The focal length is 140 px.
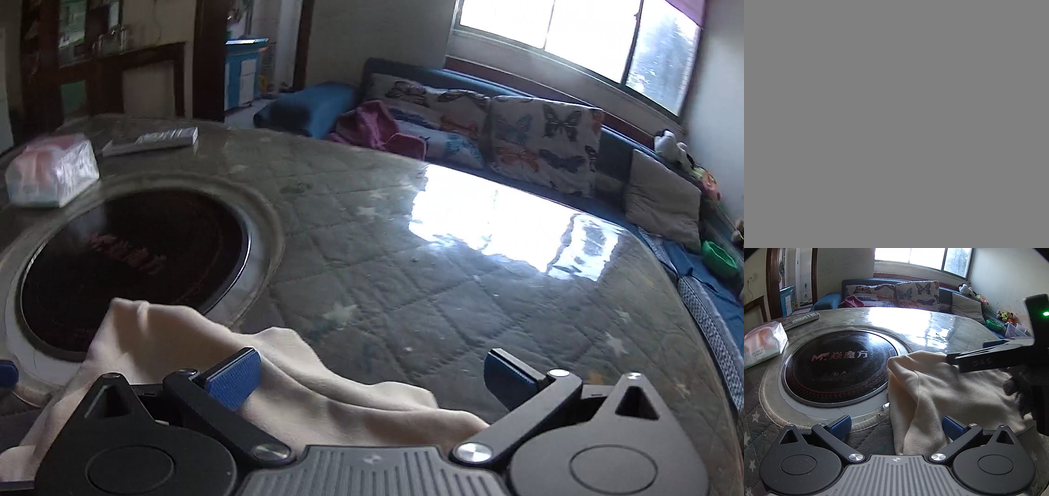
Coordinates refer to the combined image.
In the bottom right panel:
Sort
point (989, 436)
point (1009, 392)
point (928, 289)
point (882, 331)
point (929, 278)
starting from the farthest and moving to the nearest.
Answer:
point (929, 278)
point (928, 289)
point (882, 331)
point (1009, 392)
point (989, 436)

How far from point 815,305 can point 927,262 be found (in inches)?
89.92

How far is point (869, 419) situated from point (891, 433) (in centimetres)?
3.1

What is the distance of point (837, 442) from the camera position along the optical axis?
2.92 inches

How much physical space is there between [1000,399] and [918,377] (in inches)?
5.47

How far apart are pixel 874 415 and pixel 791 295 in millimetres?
3982

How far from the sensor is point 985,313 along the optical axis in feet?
6.126

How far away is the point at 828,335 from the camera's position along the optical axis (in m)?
0.301

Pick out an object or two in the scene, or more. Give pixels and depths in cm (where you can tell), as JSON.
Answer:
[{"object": "black induction cooktop", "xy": [835, 374], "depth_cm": 21.1}, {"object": "remote control", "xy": [803, 318], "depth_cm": 33.9}, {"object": "grey pillow", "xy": [967, 307], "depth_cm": 172.3}, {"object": "tissue pack", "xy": [763, 343]}, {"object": "panda plush", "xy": [966, 289], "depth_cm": 171.9}]

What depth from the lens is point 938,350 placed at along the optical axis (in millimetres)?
297

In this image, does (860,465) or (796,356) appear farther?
(796,356)

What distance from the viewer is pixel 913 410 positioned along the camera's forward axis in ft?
0.535

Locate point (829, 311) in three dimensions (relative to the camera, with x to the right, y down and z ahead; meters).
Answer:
(-0.251, -0.260, 0.430)

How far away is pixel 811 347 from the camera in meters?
0.258

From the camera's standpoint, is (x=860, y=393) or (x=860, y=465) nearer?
(x=860, y=465)

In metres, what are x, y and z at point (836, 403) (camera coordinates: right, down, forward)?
(-0.079, 0.027, 0.171)

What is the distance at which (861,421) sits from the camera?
156mm

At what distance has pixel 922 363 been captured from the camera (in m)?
0.203
